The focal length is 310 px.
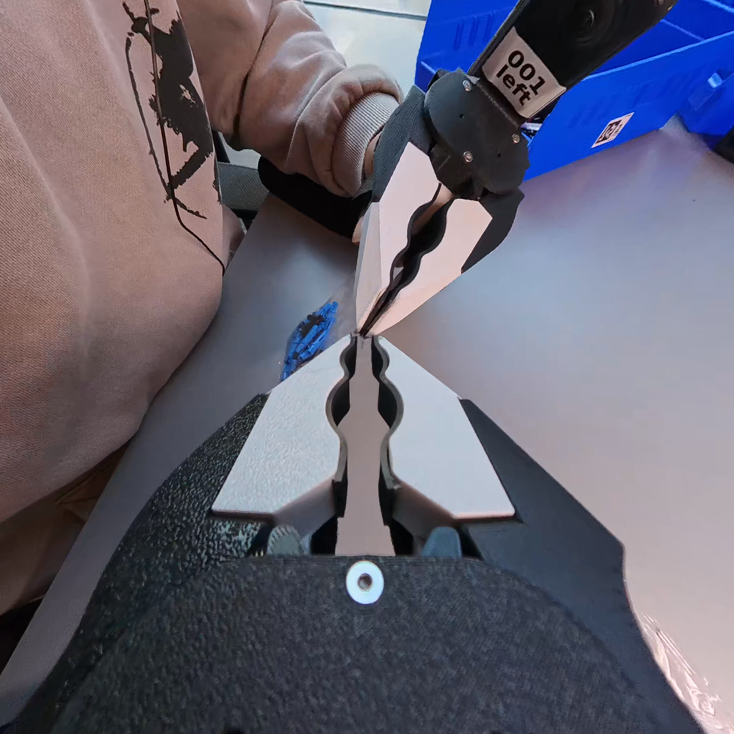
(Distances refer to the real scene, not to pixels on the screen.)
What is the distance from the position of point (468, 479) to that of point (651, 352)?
0.305 meters

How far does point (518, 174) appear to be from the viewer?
18.1 centimetres

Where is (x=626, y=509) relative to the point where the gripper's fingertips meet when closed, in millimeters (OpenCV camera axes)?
(182, 114, 64)

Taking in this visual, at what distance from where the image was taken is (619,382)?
258 millimetres

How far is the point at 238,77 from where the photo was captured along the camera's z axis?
28.0cm

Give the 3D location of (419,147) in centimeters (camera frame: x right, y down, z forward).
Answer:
(2.8, -11.6, 16.2)

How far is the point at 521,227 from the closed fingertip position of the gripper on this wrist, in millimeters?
280

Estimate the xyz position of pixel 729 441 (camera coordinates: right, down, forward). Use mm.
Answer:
(281, 58, 239)

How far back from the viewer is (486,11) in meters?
0.371

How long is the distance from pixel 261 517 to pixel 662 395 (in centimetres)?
32.7

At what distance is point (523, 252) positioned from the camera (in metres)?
0.318

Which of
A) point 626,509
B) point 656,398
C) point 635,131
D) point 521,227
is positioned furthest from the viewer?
point 635,131

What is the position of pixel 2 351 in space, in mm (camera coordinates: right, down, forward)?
(-173, -7, 146)

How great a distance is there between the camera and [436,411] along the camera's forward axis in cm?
9.0

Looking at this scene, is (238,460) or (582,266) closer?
(238,460)

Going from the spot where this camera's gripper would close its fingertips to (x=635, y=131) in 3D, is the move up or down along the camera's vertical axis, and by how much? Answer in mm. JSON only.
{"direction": "up", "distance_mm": 284}

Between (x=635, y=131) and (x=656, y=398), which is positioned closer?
(x=656, y=398)

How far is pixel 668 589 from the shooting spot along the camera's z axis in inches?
7.77

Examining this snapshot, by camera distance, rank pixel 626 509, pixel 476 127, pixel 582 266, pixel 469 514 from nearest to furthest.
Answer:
pixel 469 514
pixel 476 127
pixel 626 509
pixel 582 266

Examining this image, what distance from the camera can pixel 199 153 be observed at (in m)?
0.243

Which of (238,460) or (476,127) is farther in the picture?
(476,127)

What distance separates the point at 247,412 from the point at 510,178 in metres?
0.192

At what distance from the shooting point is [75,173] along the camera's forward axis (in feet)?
0.549

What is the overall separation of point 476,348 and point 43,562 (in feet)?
1.148

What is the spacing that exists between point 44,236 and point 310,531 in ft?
0.659

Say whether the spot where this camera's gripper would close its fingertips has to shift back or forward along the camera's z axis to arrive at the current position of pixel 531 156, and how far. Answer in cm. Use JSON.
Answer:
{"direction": "forward", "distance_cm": 17.1}

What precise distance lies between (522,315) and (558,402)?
0.276ft
